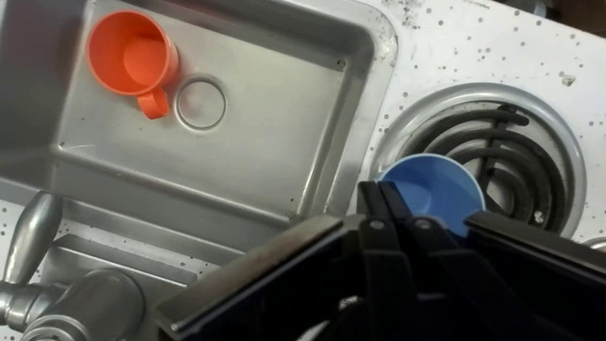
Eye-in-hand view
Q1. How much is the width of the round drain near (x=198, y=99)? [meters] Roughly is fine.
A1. About 0.04 m.

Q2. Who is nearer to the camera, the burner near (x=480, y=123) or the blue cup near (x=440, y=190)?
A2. The blue cup.

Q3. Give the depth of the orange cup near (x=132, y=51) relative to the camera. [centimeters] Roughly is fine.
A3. About 31 cm.

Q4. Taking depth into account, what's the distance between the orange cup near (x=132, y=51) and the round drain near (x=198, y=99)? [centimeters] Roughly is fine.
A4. About 6 cm.

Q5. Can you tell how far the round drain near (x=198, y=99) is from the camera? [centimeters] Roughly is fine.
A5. About 32 cm.

